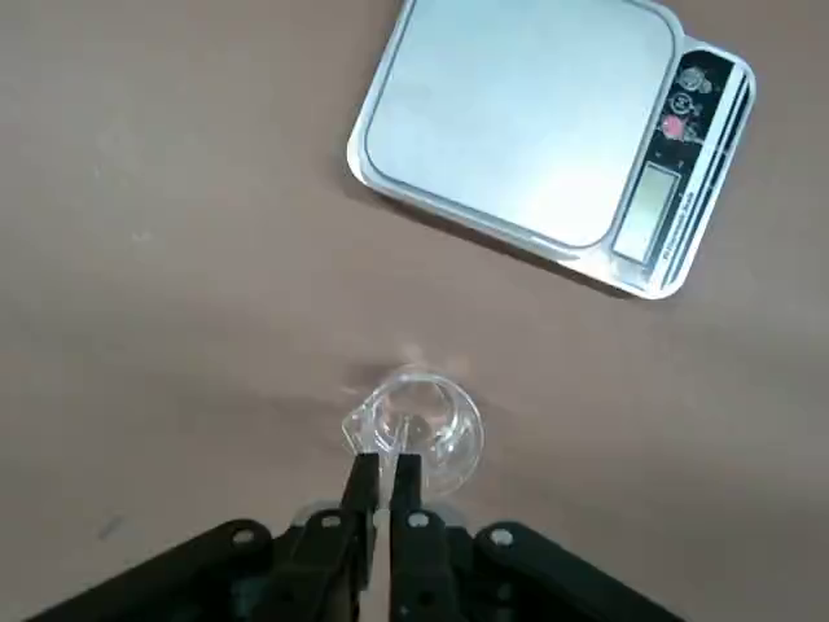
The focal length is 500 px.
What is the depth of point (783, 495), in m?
0.31
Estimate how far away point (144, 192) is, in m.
0.29
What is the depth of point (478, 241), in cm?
29.9
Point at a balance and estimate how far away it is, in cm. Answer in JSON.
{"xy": [567, 128], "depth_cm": 26.5}
